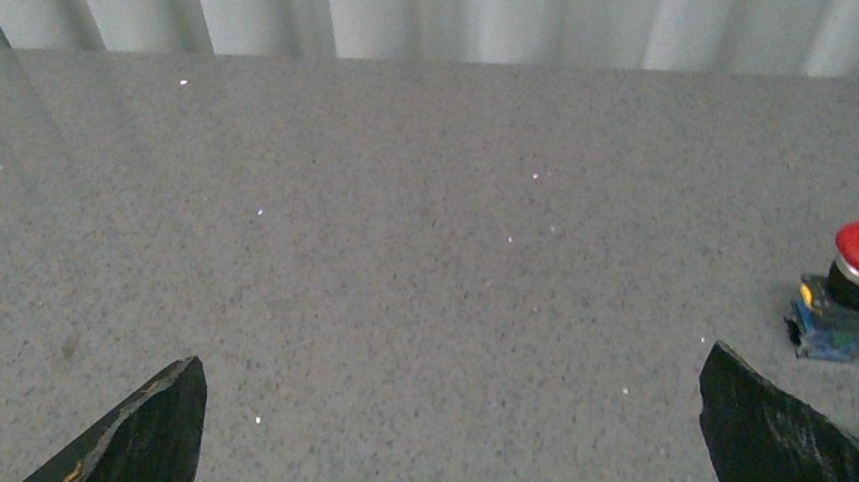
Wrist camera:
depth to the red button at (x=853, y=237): 28.9 cm
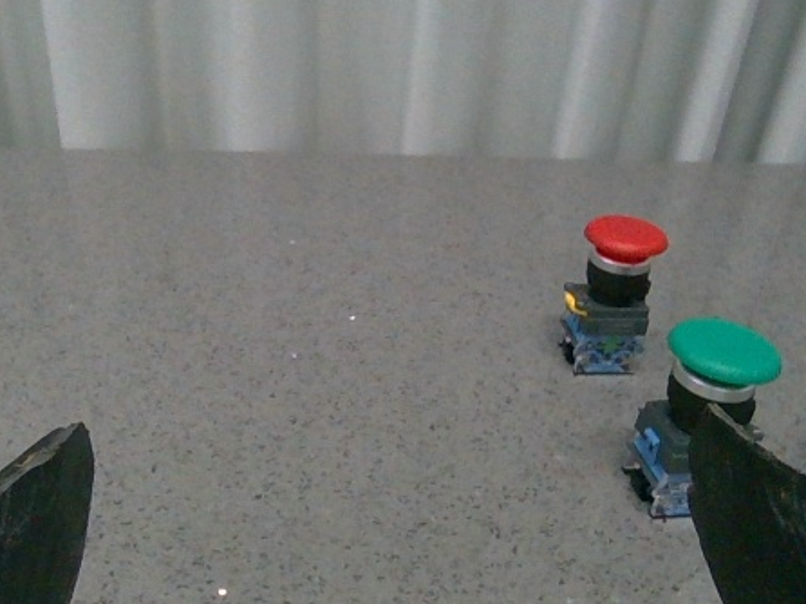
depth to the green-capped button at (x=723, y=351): 26.3 cm
